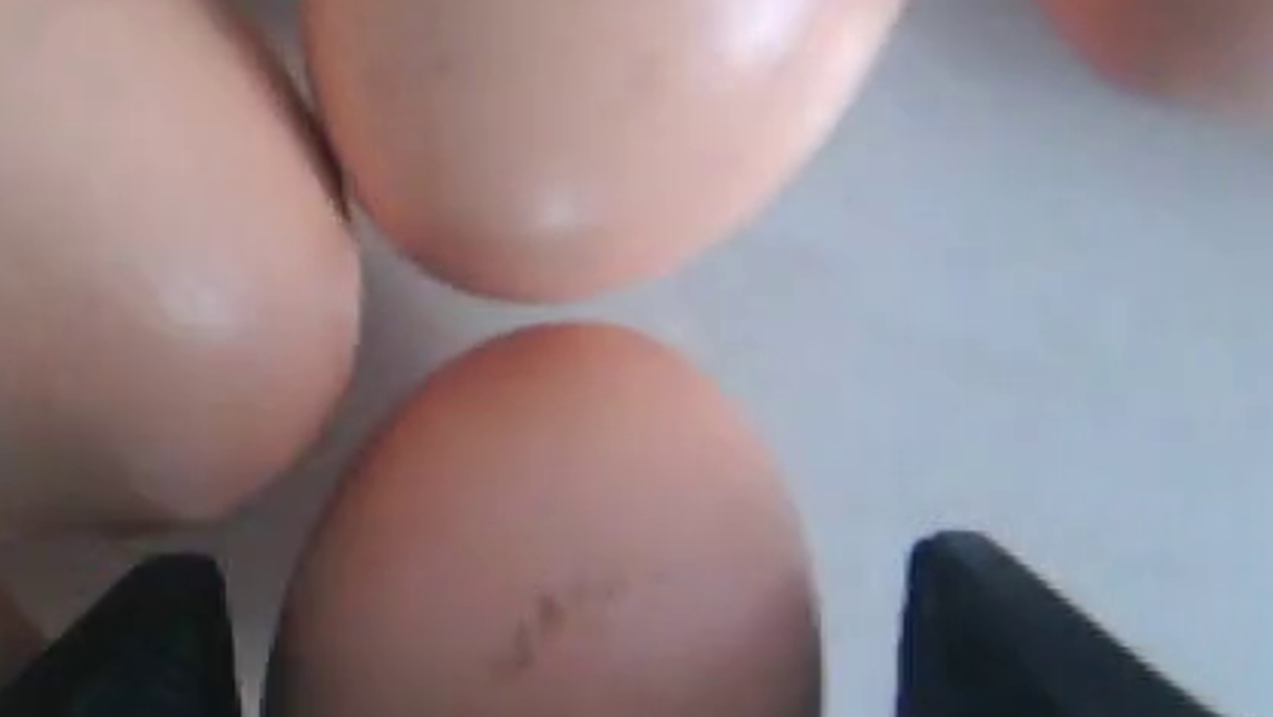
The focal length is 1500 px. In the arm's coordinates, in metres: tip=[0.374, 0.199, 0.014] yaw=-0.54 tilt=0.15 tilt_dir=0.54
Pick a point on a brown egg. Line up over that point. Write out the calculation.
Brown egg: at (544, 700)
Going straight down, the gripper lands at: (564, 658)
Offset right in the image ≈ -0.004 m
Offset up in the image ≈ 0.008 m, after correcting for the viewing angle (in raw pixels, the point is below the landing spot)
Image right, in the arm's axes = (cos(yaw), sin(yaw)) = (cos(-0.54), sin(-0.54)) = (0.858, -0.514)
Image up, in the arm's axes = (-sin(yaw), cos(yaw)) = (0.514, 0.858)
Move = offset right × image right + offset up × image up = -0.004 × (0.858, -0.514) + 0.008 × (0.514, 0.858) = (0.001, 0.009) m
Goal = tip + move = (0.374, 0.199) + (0.001, 0.009) = (0.375, 0.208) m
Length of the move = √(0.001² + 0.009²) = 0.009 m
Lined up already (within 0.02 m)? 0.009 < 0.02, so yes
